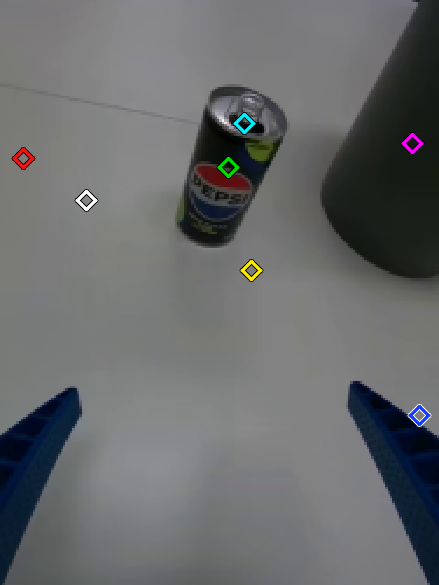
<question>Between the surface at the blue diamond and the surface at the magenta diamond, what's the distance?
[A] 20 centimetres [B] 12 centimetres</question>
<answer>A</answer>
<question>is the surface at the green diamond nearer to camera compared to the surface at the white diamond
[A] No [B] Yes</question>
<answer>B</answer>
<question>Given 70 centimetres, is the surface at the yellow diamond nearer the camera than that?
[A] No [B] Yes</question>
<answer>B</answer>
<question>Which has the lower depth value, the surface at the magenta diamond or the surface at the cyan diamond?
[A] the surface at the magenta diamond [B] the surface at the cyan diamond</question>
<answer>B</answer>
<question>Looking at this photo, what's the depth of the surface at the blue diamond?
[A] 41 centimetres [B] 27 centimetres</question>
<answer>B</answer>
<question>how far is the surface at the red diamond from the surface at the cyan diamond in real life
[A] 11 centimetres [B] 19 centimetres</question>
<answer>B</answer>
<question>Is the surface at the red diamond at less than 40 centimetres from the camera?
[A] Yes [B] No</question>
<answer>A</answer>
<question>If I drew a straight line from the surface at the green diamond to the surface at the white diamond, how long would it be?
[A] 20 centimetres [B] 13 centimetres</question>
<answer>B</answer>
